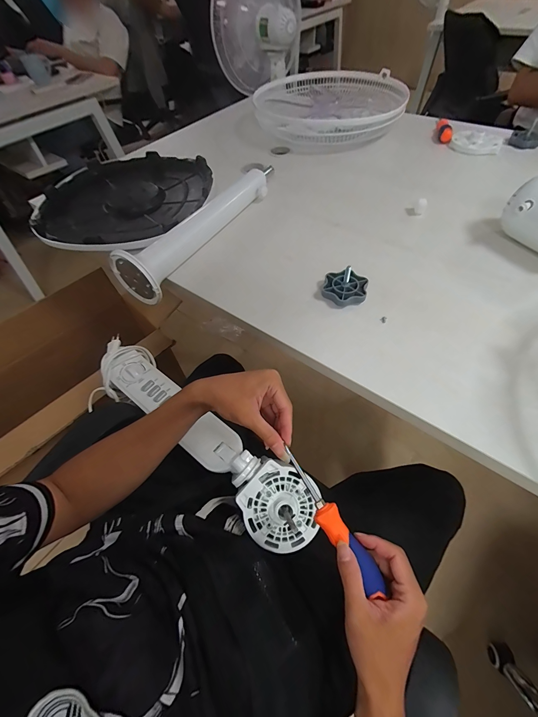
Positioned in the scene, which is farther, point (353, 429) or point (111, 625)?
point (353, 429)

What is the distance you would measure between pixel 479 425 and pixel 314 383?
742 millimetres

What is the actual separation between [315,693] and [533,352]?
51.0 cm

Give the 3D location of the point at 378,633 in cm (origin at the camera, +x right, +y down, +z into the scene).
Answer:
(10.1, 25.2, 27.8)

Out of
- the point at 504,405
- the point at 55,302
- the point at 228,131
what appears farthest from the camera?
the point at 228,131

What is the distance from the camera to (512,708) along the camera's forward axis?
2.372ft

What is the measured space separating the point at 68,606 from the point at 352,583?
27.0 cm

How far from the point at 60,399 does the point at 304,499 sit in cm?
63.9

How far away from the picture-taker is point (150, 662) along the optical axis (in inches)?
10.78

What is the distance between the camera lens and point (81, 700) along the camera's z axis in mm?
225

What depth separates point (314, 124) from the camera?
860 millimetres

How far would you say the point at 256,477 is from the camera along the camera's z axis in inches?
17.77

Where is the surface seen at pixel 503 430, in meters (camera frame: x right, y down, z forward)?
(0.305, 0.094, 0.394)

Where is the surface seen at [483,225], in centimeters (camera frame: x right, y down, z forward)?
(43.6, -27.1, 61.8)

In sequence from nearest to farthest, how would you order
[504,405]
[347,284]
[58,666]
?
1. [58,666]
2. [504,405]
3. [347,284]

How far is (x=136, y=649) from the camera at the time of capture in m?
0.277

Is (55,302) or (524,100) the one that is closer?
(55,302)

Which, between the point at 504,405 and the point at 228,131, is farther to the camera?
the point at 228,131

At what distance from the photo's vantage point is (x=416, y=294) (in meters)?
0.499

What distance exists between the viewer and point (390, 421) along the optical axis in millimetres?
1092

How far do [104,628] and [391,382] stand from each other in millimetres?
452

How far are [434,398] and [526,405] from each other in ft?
0.348

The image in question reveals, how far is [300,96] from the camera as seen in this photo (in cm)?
106.1
